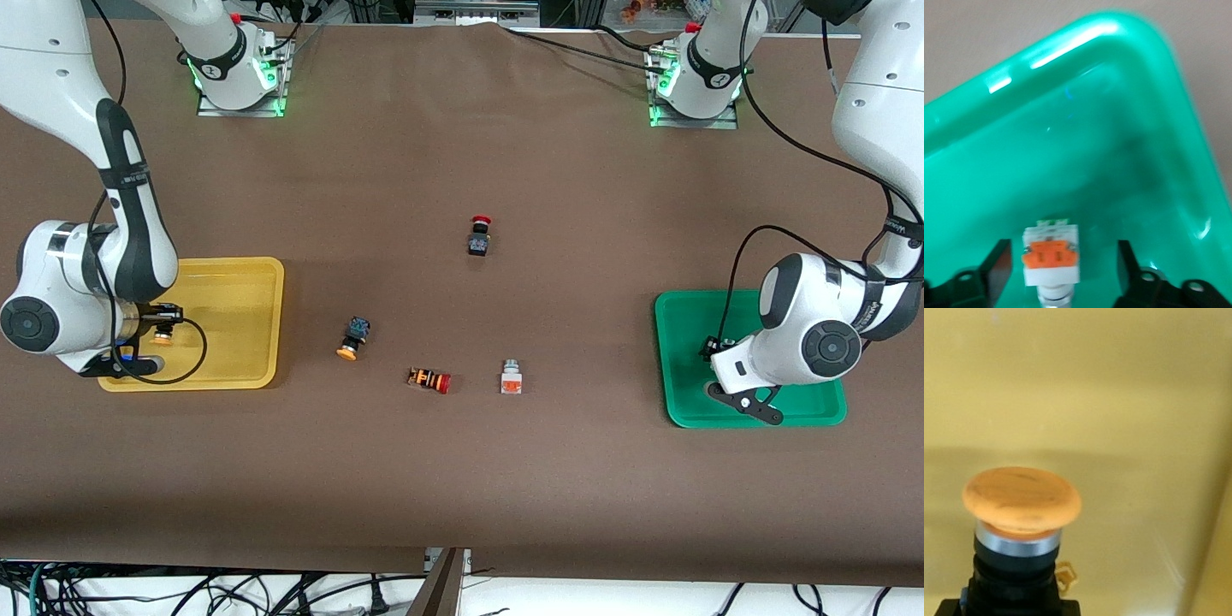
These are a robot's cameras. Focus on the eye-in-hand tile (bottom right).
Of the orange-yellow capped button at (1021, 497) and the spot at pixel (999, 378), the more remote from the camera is the spot at pixel (999, 378).
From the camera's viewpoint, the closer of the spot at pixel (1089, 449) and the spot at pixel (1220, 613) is the spot at pixel (1089, 449).
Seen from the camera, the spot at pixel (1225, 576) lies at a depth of 0.210 metres.
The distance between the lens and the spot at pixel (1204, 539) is 0.212 metres.
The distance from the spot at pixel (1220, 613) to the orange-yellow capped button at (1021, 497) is 0.141 metres.
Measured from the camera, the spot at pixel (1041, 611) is 0.135 metres away.
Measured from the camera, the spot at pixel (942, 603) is 0.146 metres away.
